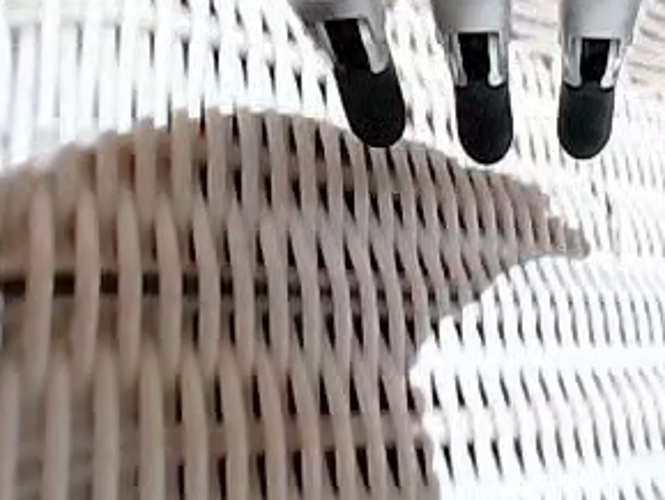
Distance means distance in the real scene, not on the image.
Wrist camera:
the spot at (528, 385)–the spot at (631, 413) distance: 33 mm
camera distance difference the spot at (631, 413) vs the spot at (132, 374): 41 mm
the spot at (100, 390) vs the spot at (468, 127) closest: the spot at (100, 390)
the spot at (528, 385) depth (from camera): 160 mm
